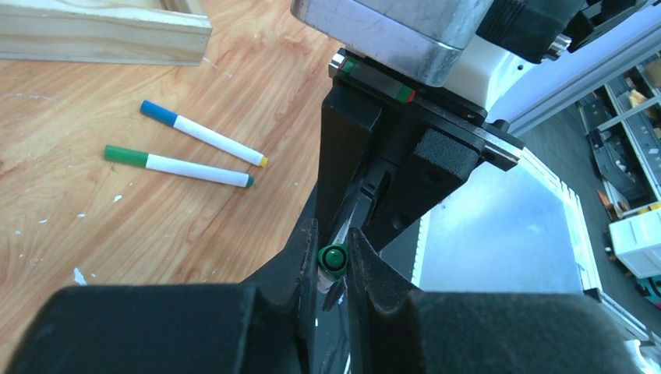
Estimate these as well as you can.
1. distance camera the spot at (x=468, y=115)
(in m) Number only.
0.121
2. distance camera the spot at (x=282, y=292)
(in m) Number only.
0.073
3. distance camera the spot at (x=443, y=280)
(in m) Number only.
0.418
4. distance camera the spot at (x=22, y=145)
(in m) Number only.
0.240
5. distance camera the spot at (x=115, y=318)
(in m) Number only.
0.033
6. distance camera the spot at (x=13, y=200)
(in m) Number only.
0.223
